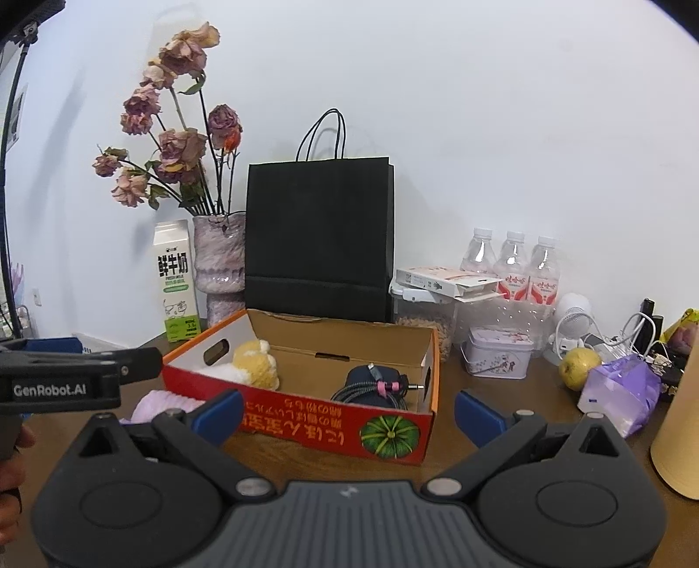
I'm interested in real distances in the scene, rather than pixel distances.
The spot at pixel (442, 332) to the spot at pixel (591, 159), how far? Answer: 0.460 meters.
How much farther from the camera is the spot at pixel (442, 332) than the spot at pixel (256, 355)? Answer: 0.096 meters.
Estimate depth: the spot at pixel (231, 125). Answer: 0.413 meters.
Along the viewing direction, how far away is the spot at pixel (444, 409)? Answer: 0.406 meters.
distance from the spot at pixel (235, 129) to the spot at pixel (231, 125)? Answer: 0.047 meters.
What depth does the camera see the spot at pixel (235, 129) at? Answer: 0.384 meters.
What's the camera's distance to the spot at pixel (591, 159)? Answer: 0.442 meters.
